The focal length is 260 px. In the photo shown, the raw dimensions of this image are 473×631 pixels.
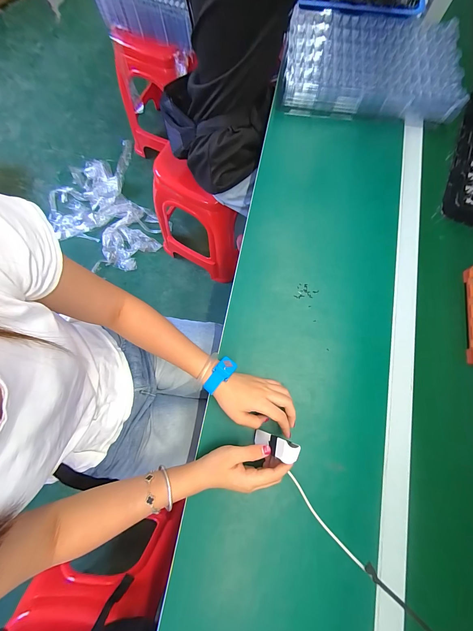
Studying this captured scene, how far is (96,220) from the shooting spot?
1.22 metres

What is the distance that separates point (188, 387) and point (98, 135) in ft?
4.72

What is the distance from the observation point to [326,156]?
1.801 feet

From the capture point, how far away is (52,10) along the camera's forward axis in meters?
1.42

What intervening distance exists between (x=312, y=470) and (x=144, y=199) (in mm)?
1299

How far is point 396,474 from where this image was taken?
0.40 meters

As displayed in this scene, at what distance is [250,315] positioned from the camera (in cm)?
46.7

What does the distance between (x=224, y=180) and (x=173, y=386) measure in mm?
519

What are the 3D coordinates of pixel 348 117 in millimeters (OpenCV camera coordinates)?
(247, -435, 574)

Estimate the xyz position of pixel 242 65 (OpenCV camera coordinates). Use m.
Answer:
(0.011, -0.457, 0.477)

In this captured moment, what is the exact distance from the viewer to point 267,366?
450 mm

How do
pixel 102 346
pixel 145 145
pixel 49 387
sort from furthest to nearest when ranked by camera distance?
pixel 145 145
pixel 102 346
pixel 49 387

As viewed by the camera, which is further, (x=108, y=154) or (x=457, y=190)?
(x=108, y=154)

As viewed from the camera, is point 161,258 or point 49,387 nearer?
point 49,387

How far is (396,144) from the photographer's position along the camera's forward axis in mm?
569

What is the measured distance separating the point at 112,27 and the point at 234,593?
157.1 centimetres

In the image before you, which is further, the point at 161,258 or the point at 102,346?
the point at 161,258

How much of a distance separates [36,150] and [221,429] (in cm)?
163.9

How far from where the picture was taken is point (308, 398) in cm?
43.8

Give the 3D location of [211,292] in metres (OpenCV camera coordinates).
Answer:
(-0.112, -0.107, 1.190)

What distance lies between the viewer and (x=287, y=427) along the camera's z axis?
38.6cm

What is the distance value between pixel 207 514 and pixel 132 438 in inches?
7.68

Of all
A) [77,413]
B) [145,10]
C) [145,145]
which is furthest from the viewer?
[145,145]
